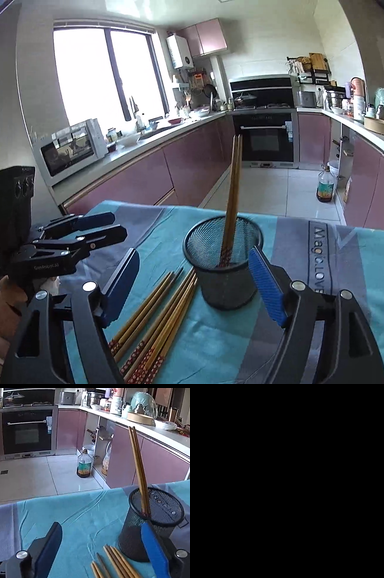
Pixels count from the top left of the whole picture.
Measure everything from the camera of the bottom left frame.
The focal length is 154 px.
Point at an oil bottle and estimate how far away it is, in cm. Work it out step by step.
Location: (84, 464)
Opposite edges: (82, 478), (86, 449)
Apparent span = √((86 - 82)² + (478 - 449)²) = 29 px
True span ≈ 34.6 cm
Depth = focal length × true span / apparent span = 154 × 34.6 / 29 = 183.7 cm
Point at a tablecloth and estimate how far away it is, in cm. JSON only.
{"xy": [75, 513], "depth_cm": 30.3}
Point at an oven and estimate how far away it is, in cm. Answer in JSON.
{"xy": [27, 431], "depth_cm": 190.2}
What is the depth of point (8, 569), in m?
0.063
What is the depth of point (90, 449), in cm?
188.9
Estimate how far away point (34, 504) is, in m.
0.290
